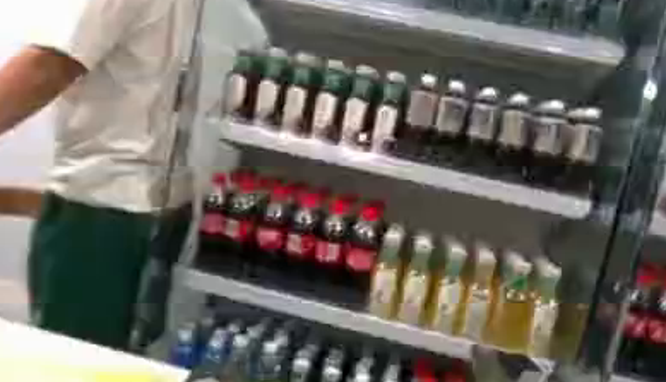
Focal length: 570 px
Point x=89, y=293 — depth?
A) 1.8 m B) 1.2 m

B) 1.2 m

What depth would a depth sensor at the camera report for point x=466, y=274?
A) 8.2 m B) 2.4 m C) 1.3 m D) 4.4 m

C) 1.3 m

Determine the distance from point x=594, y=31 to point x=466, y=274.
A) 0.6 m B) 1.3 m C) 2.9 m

A) 0.6 m

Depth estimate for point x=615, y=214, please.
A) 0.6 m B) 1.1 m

B) 1.1 m

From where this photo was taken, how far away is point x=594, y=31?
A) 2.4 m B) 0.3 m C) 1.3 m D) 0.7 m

C) 1.3 m

